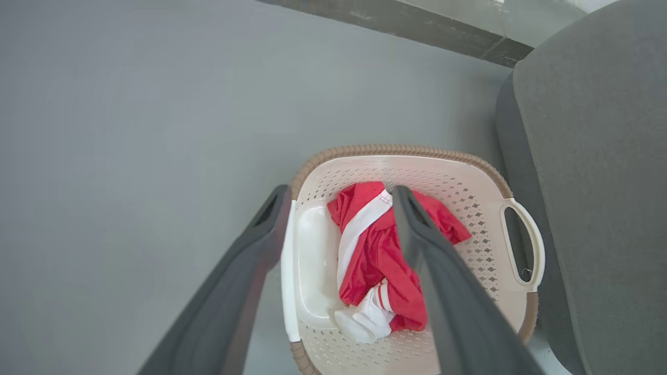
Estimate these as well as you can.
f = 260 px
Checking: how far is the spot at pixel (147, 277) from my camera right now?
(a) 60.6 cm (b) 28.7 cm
(b) 28.7 cm
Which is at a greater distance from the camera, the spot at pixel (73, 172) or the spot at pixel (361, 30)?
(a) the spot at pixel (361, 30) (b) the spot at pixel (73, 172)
(a) the spot at pixel (361, 30)
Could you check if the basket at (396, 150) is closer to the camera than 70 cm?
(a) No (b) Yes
(b) Yes
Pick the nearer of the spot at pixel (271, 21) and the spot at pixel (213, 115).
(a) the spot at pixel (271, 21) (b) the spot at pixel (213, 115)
(b) the spot at pixel (213, 115)
